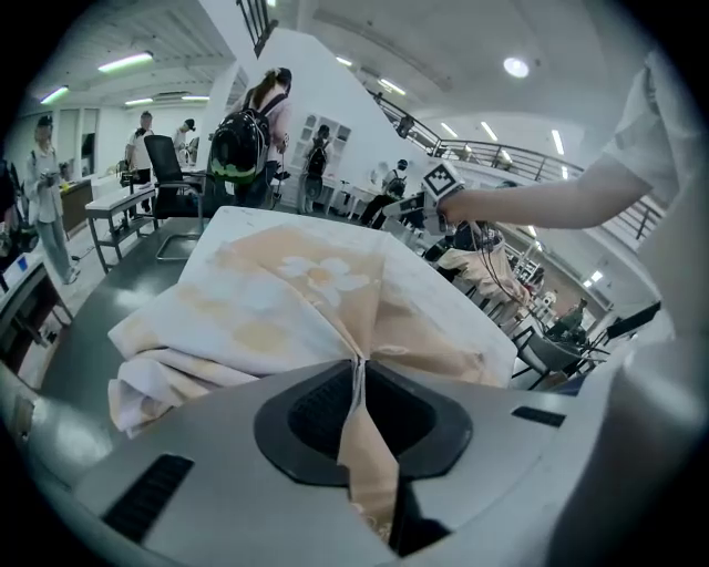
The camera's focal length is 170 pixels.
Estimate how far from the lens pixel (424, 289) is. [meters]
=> Seen from the camera, pixel (424, 289) lies at a depth of 0.433 m.
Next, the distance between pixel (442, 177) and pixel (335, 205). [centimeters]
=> Measured point to point, pixel (442, 177) and pixel (335, 205) are 369.9 cm apart.
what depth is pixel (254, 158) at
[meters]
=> Pixel (254, 158) has a depth from the camera of 0.725 m.
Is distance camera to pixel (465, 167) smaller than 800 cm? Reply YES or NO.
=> YES.
